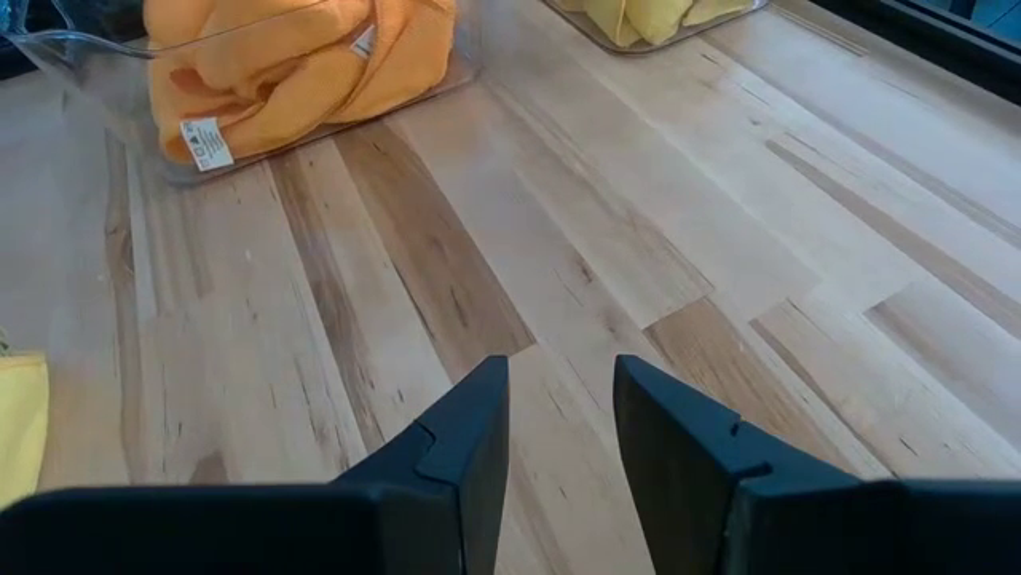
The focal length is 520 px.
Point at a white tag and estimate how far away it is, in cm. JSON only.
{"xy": [200, 130], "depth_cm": 31.5}
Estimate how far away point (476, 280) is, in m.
0.268
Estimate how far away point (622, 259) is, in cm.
26.8
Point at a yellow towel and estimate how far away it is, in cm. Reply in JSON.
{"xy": [23, 368], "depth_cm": 22.4}
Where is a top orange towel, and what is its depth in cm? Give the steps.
Position in the image: (272, 74)
Opposite edges: (150, 81), (439, 81)
Apparent span = 439 − 150 = 289 px
Physical span ≈ 17.3 cm
Distance from the camera = focal length × physical span ÷ apparent span = 520 × 17.3 ÷ 289 = 31.1 cm
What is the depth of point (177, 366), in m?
0.254
